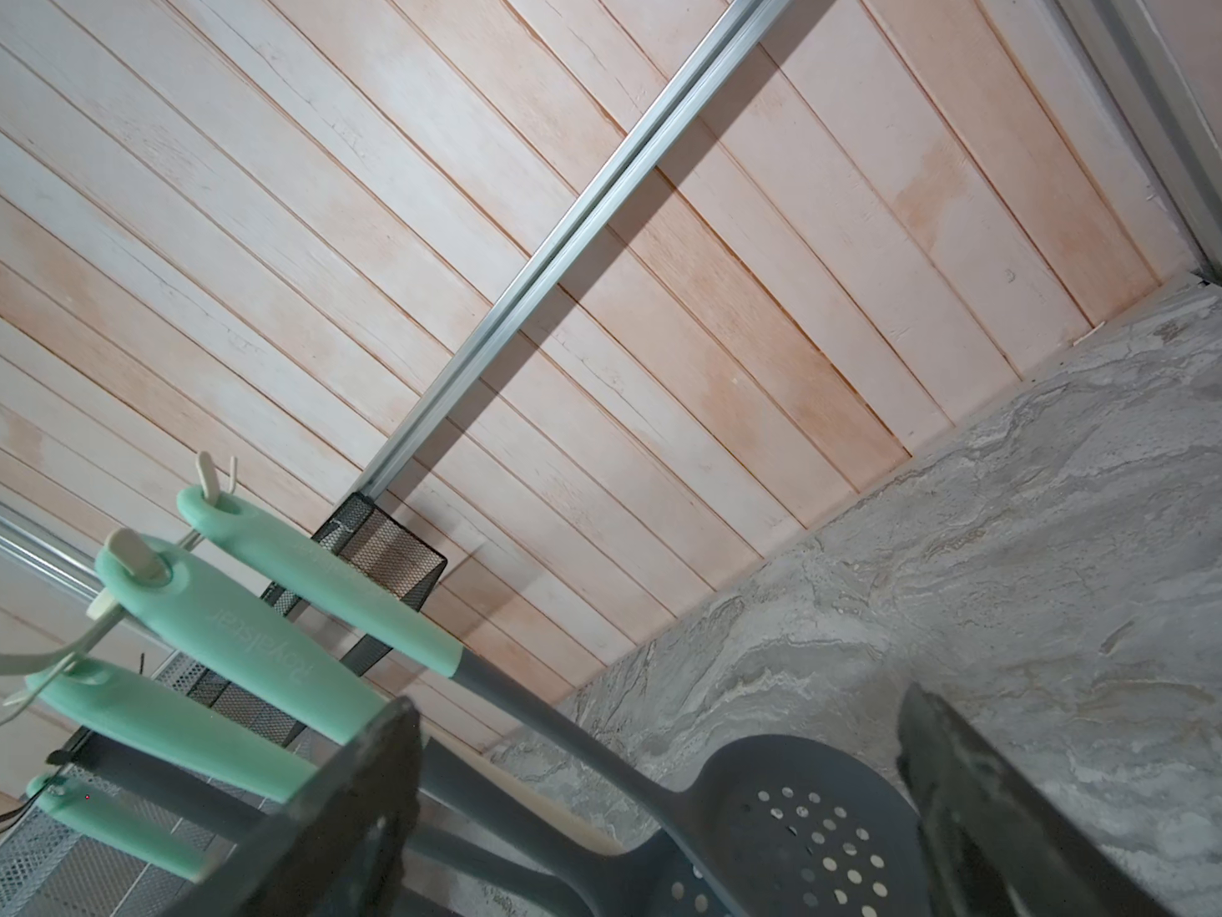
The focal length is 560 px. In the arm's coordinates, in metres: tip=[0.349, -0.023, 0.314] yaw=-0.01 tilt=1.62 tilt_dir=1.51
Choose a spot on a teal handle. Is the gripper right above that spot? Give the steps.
Teal handle: pixel (246, 532)
Spot straight below the gripper: below the image
Offset right in the image ≈ -0.116 m
Offset up in the image ≈ 0.089 m
Image right, in the arm's axes = (cos(yaw), sin(yaw)) = (cos(-0.01), sin(-0.01)) = (1.000, -0.010)
Image up, in the arm's axes = (-sin(yaw), cos(yaw)) = (0.010, 1.000)
Move = offset right × image right + offset up × image up = -0.116 × (1.000, -0.010) + 0.089 × (0.010, 1.000) = (-0.115, 0.090) m
Target = tip + move = (0.349, -0.023) + (-0.115, 0.090) = (0.234, 0.067) m
Length of the move = √((-0.115)² + 0.090²) = 0.146 m
Lined up (within 0.02 m)? 0.146 ≥ 0.02, so no
